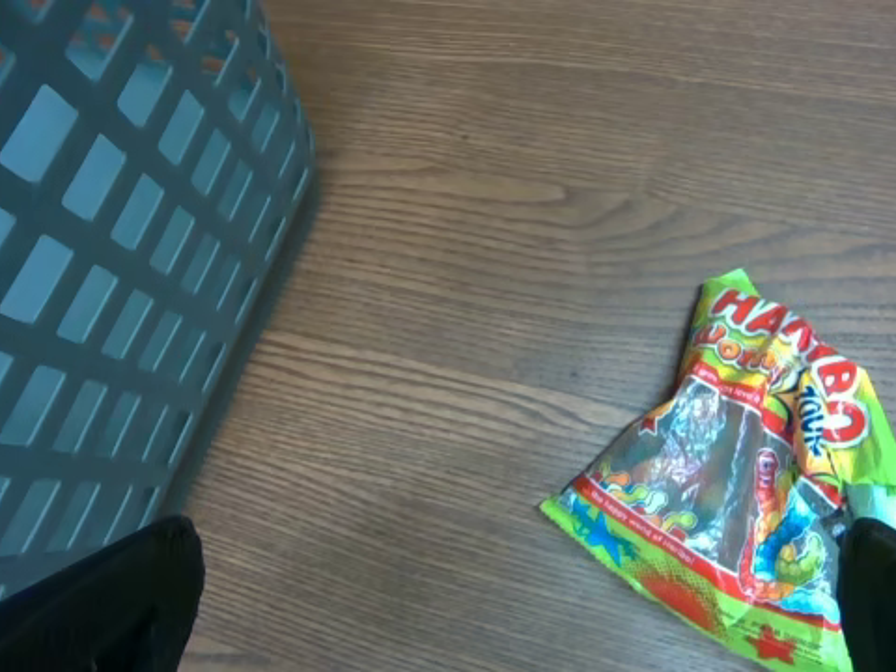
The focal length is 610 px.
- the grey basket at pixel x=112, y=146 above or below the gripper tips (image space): above
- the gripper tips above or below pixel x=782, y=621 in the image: above
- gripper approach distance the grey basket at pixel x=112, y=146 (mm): 133
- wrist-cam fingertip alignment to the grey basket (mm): left 131, up 42
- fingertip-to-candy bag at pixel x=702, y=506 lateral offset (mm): right 84
